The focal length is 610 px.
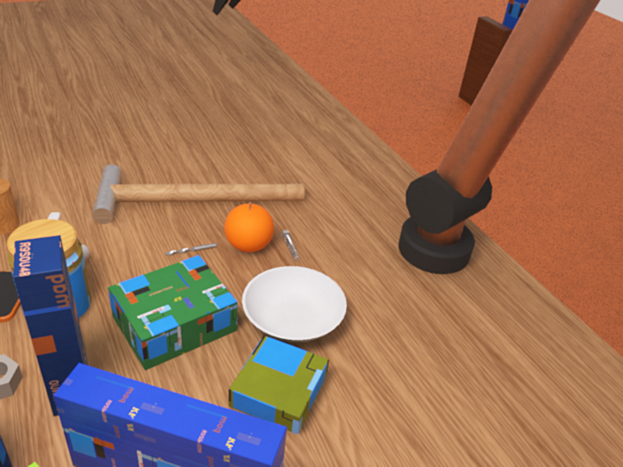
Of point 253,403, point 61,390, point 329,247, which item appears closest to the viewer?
point 61,390

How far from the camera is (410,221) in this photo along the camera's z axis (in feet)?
2.709

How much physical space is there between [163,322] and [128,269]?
155mm

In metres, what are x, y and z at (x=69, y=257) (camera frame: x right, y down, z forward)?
(-0.252, 0.025, 0.630)

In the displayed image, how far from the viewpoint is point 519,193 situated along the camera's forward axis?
269.9 cm

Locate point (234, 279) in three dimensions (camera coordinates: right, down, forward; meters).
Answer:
(-0.096, 0.057, 0.756)

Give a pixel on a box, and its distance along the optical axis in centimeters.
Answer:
(279, 384), 59.9 centimeters

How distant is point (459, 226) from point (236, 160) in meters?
0.386

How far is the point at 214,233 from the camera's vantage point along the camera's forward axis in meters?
0.824

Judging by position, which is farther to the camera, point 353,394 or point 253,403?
point 353,394

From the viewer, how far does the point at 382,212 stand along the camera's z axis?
2.943ft

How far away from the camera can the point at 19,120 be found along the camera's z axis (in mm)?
1021

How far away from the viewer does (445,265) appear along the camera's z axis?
78.3 cm

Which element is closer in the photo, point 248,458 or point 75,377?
point 248,458

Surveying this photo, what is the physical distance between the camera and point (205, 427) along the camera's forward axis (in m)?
0.469

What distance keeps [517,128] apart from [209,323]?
39.9 cm

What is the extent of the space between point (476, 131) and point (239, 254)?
0.335 m

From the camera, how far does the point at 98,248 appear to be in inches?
30.68

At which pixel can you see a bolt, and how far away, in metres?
[290,244], 0.804 metres
